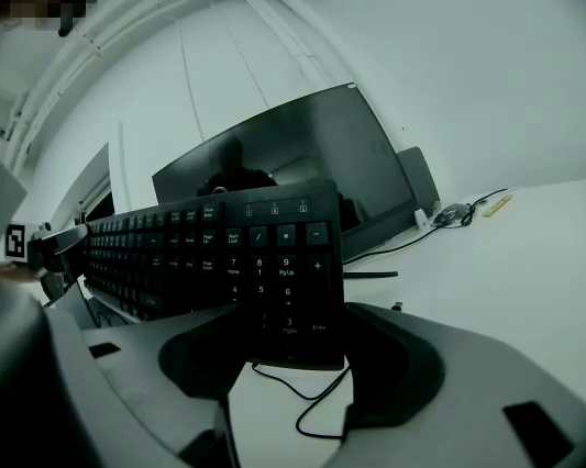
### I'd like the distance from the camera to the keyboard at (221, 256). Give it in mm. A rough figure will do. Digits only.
98

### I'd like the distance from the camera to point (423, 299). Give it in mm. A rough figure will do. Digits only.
206

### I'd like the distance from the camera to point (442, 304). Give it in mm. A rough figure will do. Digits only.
175

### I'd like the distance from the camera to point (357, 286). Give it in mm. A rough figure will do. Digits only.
343

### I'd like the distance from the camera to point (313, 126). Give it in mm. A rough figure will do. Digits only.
349

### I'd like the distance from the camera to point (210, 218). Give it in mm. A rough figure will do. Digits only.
100

